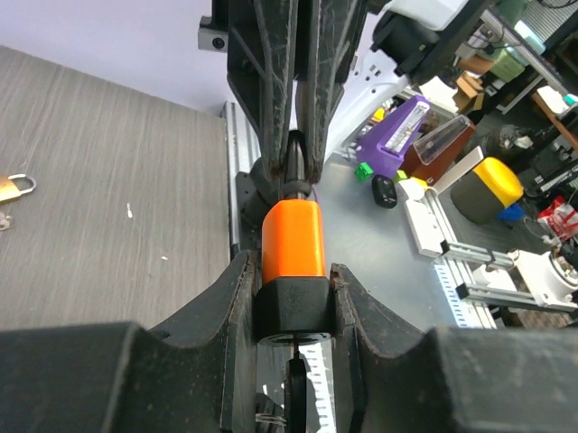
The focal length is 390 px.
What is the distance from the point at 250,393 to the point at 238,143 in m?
0.72

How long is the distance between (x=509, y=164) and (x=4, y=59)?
3266mm

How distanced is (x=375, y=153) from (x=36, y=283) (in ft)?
2.31

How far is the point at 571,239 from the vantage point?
3210mm

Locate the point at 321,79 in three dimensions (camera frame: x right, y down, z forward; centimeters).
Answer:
(1.2, -4.9, 13.9)

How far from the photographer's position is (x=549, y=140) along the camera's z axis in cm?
290.6

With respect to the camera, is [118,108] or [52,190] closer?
[52,190]

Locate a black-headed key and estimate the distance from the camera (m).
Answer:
(294, 393), 0.112 m

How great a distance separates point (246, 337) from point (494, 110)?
476.7 centimetres

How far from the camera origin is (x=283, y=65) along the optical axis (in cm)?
13.8

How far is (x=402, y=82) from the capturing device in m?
0.50

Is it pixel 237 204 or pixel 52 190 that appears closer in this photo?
pixel 52 190

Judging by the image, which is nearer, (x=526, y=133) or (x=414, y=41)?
(x=414, y=41)

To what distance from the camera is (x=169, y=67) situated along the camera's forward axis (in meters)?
0.76

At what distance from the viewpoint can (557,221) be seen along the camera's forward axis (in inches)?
128.79

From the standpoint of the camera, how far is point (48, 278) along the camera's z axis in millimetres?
469

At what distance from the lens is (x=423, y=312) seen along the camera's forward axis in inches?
29.02

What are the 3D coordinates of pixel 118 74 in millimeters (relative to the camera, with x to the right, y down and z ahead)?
(-314, -263, 733)
